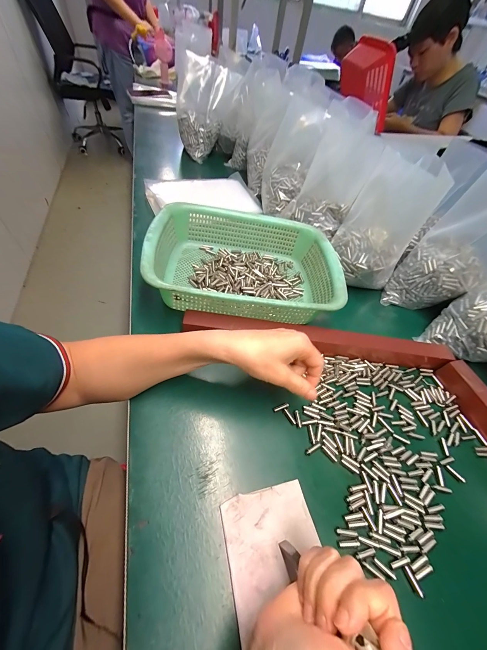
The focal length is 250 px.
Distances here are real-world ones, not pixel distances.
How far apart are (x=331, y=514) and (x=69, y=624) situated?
0.308 meters

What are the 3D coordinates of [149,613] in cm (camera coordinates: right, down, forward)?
(-7.6, 23.0, 20.1)

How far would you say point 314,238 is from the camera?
461mm

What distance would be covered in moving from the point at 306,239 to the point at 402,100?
4.043 ft

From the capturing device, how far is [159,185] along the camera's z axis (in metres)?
0.584

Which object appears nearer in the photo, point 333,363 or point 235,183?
point 333,363

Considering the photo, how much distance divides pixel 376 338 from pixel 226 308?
0.745 feet

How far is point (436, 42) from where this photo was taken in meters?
0.901

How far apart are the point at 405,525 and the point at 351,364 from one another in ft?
0.605

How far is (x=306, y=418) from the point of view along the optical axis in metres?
0.317

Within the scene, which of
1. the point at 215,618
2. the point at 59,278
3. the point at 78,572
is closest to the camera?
the point at 215,618

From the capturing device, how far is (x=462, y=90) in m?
0.951

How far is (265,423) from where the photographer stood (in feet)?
1.015

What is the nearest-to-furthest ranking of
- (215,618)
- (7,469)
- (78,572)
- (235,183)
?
(215,618)
(7,469)
(78,572)
(235,183)

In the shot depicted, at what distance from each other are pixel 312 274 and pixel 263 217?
5.48 inches

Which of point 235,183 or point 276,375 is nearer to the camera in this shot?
point 276,375

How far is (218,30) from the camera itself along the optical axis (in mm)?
1125

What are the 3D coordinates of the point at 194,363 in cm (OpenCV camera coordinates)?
(-5.4, 4.1, 27.0)

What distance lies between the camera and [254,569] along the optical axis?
0.226 metres

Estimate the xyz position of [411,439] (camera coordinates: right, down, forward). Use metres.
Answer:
(0.213, 0.145, 0.323)

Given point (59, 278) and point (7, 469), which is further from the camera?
point (59, 278)

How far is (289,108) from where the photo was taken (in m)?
0.500

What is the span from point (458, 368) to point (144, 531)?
1.430 ft
